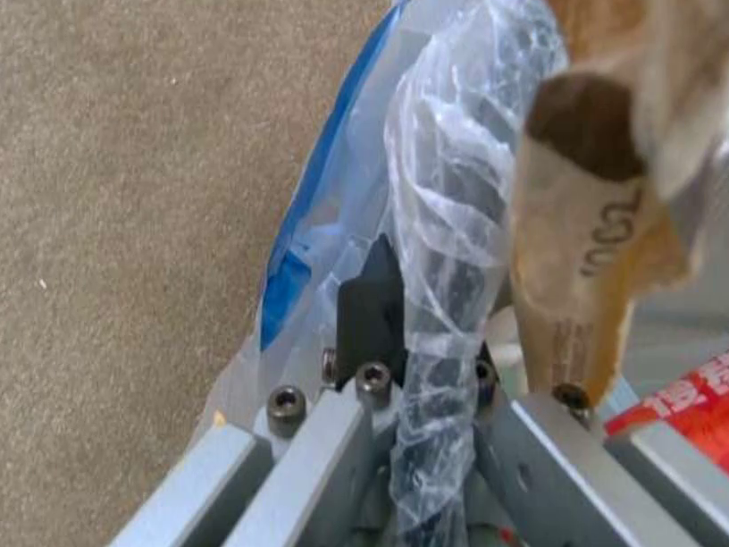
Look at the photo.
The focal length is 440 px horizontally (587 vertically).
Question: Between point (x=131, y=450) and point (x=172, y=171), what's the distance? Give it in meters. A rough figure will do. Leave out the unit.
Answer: 0.17

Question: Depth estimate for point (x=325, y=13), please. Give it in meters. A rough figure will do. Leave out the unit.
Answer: 0.42

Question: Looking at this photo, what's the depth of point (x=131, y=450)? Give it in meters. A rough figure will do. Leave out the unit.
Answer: 0.33

